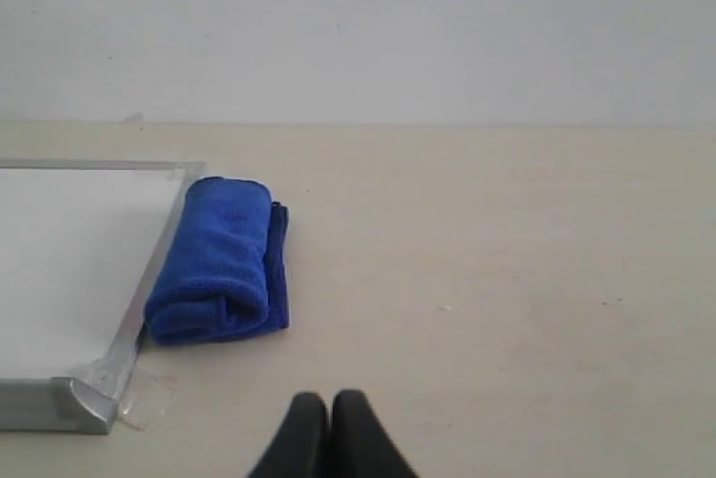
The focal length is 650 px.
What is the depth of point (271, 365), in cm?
38.2
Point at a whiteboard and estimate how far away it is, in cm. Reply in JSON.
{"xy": [25, 271], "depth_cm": 45.7}
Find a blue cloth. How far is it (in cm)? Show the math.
Location: (215, 259)
Edges: (166, 261), (284, 260)
Apparent size = √((284 − 166)² + (261 − 260)²) = 118 px
Real size ≈ 8.0 cm
Distance = focal length × real size ÷ apparent size = 650 × 8.0 ÷ 118 = 44.1 cm
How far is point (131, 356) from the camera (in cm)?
38.4
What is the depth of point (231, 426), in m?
0.345
